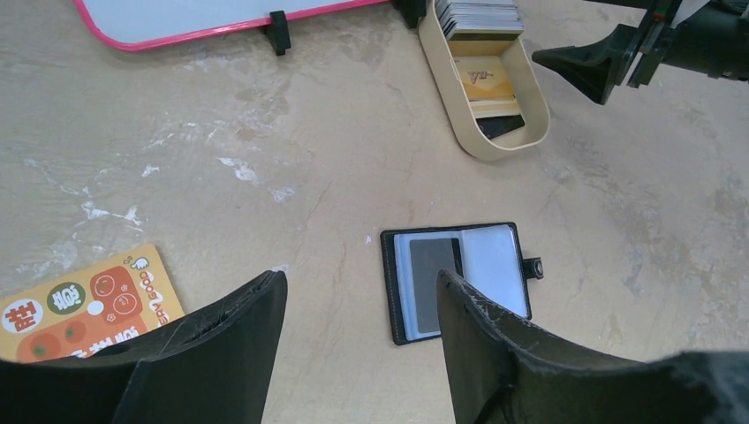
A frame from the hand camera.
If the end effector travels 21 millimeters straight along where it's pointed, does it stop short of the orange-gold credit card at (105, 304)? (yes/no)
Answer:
Yes.
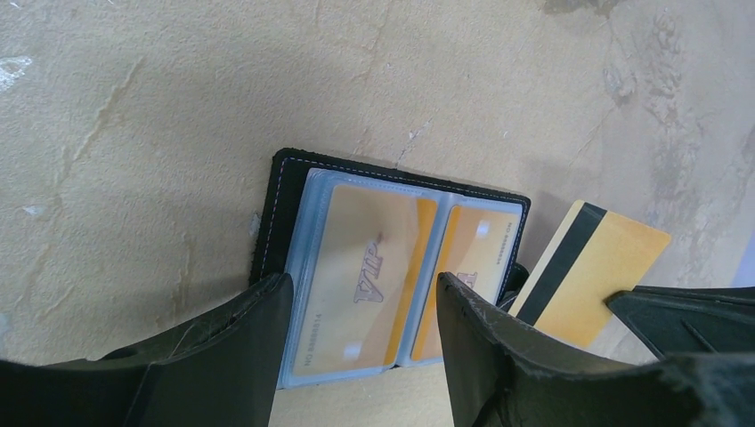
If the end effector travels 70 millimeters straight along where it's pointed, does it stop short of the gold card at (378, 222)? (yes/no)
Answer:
No.
